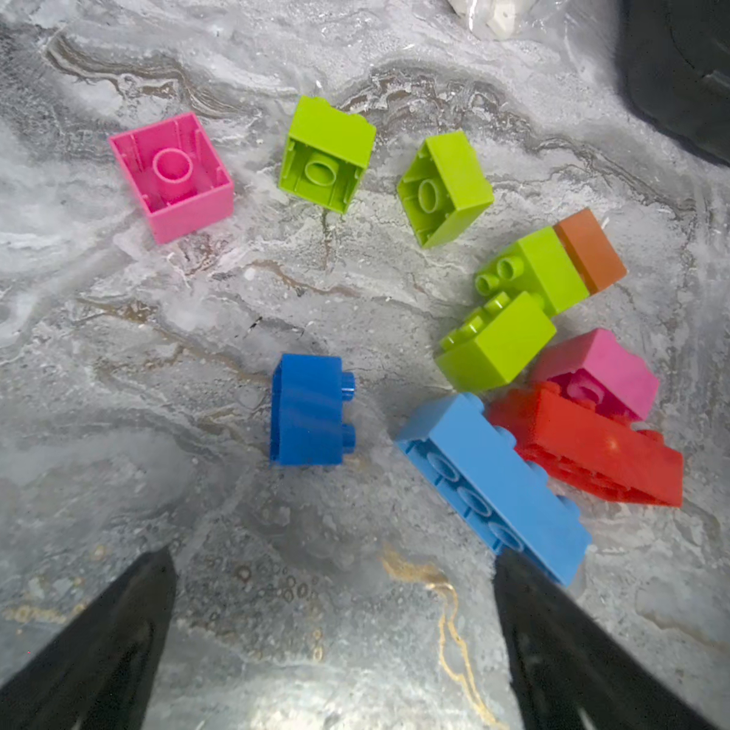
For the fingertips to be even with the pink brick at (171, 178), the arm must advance 10.1cm.
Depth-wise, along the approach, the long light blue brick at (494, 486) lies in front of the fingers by 3.8cm.
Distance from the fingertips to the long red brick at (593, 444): 10.9cm.
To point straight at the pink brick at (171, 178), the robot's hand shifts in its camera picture up.
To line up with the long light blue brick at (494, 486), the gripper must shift right.
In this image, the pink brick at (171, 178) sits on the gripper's left.
